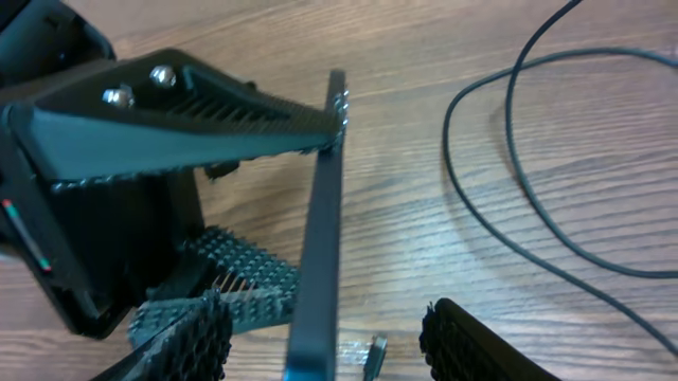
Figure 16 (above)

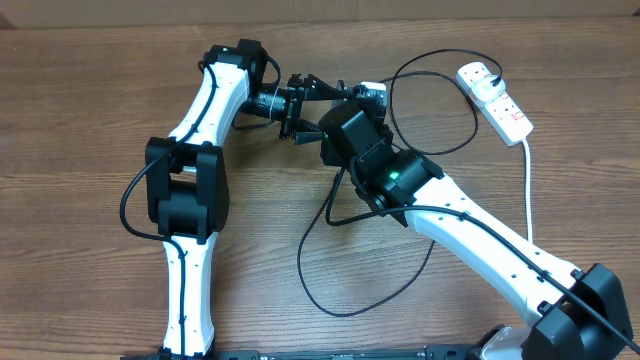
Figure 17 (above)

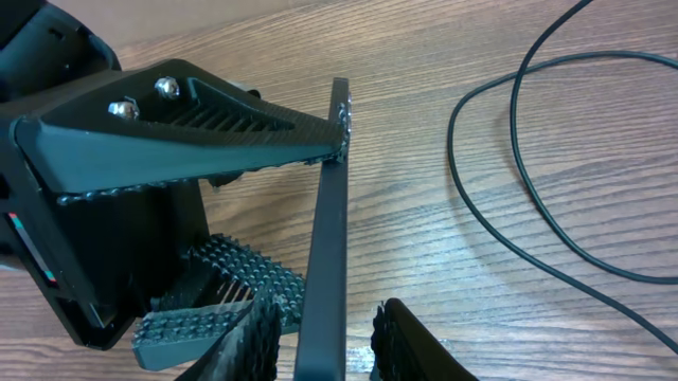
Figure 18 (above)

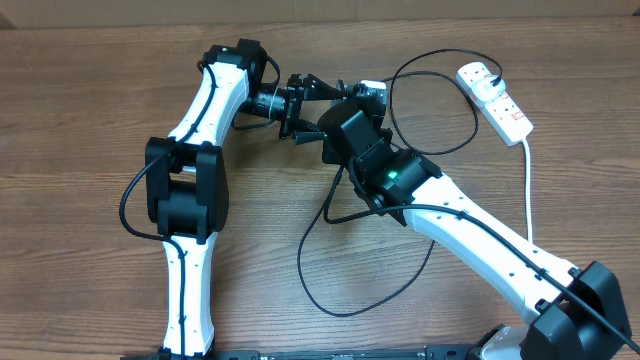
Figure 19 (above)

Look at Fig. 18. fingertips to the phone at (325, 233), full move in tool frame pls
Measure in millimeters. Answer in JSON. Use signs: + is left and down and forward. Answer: {"left_mm": 2, "down_mm": -26, "forward_mm": 1}
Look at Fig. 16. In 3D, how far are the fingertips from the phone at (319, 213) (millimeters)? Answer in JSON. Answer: {"result_mm": 32}
